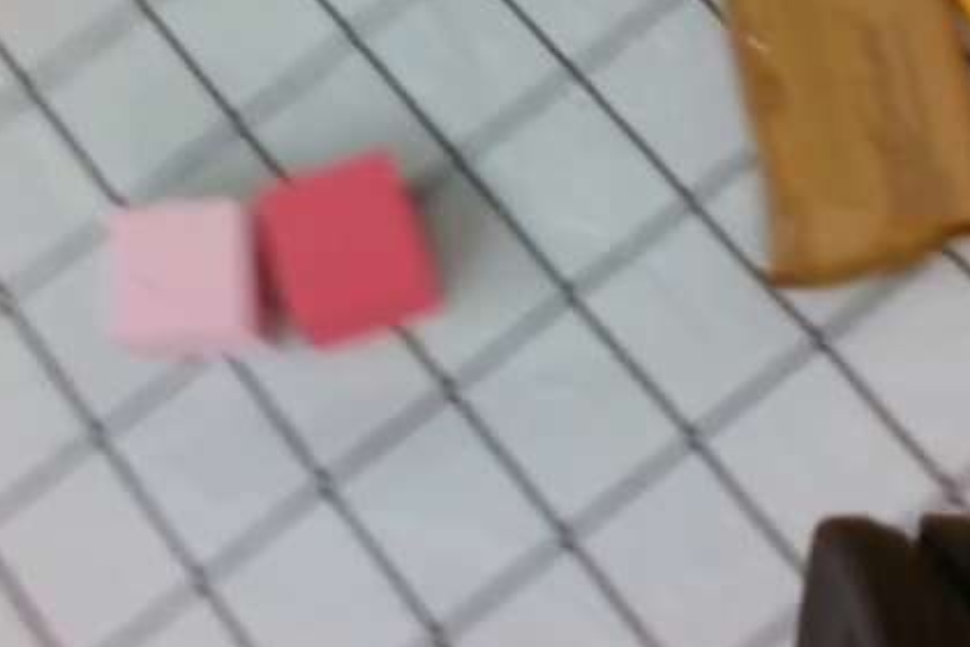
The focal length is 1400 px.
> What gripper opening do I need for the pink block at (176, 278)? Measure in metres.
0.038 metres, roughly.
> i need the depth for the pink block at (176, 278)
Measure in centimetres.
Estimated at 34.4 centimetres.
